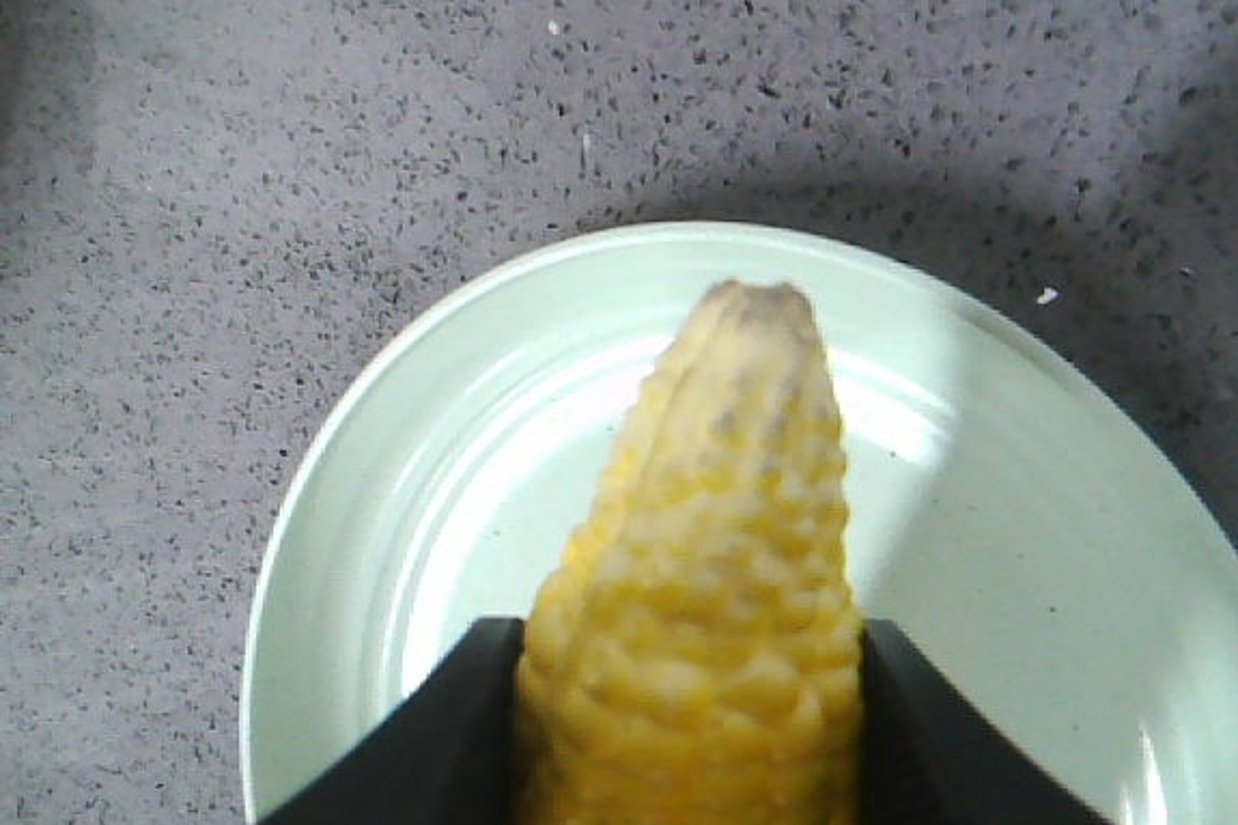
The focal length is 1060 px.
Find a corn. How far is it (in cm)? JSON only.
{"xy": [692, 681], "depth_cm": 10.0}
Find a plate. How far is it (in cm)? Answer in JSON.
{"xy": [1025, 535], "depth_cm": 16.6}
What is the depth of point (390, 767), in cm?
8.5
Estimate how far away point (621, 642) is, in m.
0.10
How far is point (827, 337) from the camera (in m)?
0.17
